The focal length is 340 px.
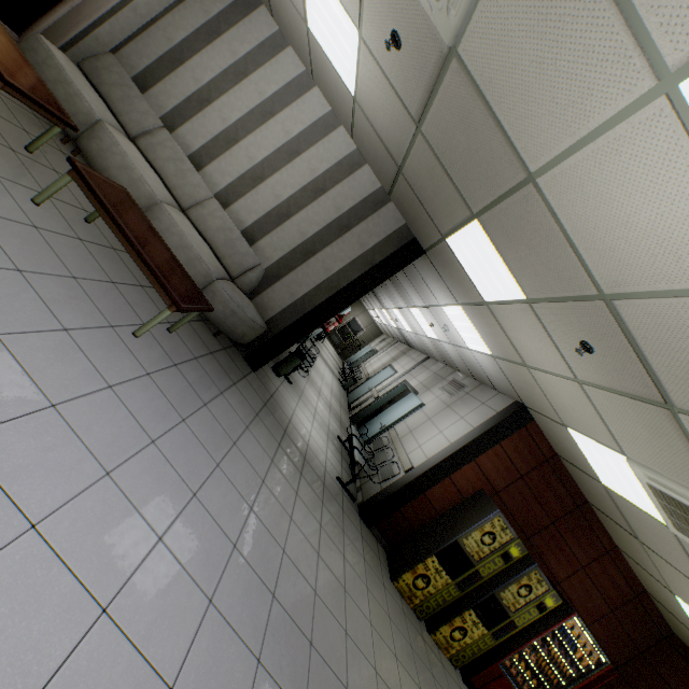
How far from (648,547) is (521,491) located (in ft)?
5.35

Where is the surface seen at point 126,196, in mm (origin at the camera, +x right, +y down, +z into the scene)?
(-2266, -1538, 3580)

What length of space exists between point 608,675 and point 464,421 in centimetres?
420

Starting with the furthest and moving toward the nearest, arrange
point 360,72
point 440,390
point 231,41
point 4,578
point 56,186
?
point 440,390 → point 231,41 → point 360,72 → point 56,186 → point 4,578

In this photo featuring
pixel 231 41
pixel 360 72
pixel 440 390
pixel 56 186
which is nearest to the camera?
pixel 56 186

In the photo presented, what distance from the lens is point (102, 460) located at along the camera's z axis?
6.75 feet

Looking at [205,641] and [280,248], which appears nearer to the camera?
[205,641]

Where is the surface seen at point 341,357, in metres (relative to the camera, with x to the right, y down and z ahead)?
(-0.18, 0.92, 23.66)

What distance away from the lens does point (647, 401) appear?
2.79 metres

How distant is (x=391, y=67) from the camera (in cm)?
308

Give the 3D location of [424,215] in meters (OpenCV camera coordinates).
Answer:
(1.04, -1.68, 4.49)

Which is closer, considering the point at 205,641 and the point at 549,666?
the point at 205,641

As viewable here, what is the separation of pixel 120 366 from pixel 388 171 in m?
3.97

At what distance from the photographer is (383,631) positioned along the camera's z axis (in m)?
3.95

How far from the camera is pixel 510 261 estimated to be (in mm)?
3301

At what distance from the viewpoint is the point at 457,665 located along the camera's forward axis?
17.2 ft

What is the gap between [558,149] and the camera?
2059 mm

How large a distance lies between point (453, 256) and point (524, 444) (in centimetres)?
344

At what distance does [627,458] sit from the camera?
3633 millimetres

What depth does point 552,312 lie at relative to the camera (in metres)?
3.21

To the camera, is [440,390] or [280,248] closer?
[280,248]

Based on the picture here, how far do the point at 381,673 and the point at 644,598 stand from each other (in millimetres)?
5702

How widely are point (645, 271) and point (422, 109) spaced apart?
2.22m
